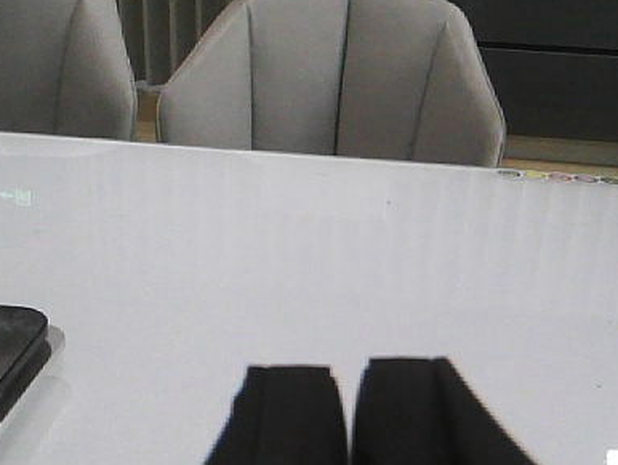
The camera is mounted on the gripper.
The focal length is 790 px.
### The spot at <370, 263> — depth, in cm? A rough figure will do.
63 cm.

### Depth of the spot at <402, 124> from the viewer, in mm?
It's about 1130 mm away.

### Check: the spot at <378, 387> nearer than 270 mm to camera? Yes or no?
Yes.

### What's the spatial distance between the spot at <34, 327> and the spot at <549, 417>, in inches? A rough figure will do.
Estimated: 12 in.

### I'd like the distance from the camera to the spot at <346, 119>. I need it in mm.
Looks like 1170 mm.

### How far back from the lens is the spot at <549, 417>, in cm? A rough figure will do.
46 cm.

